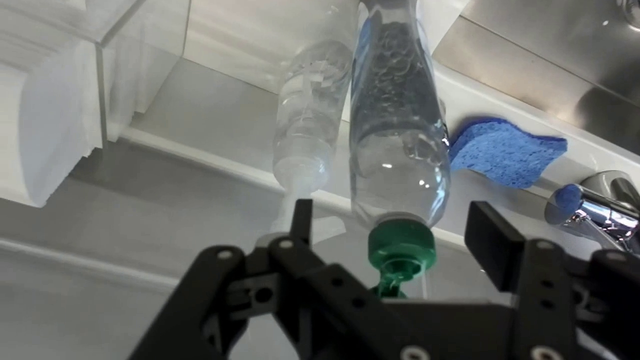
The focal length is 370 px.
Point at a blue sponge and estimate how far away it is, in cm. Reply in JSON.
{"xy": [507, 152], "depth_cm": 38.4}
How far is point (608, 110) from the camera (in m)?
0.565
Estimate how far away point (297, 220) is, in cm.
13.8
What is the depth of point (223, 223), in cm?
27.9
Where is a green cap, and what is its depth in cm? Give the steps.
Pixel: (401, 243)
Opposite edges: (370, 263), (435, 244)
Span in pixels = sqrt((435 - 370)^2 + (263 - 244)^2) = 68 px
True span ≈ 3.0 cm
Distance from the camera = focal length * true span / span in pixels = 370 * 3.0 / 68 = 16.3 cm
